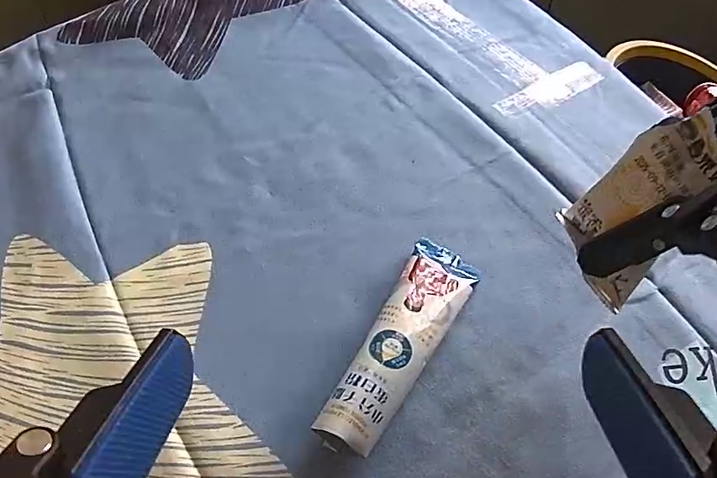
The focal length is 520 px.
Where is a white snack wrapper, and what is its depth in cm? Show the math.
Position in the image: (434, 286)
Endpoints: (367, 336), (423, 368)
Span in pixels = sqrt((423 - 367)^2 + (368 - 336)^2) = 64 px
Physical span: about 3.0 cm
Distance from the camera = focal length * physical span / span in pixels = 520 * 3.0 / 64 = 24.4 cm
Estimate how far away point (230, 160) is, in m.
0.32
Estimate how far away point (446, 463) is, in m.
0.21
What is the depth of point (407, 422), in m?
0.23
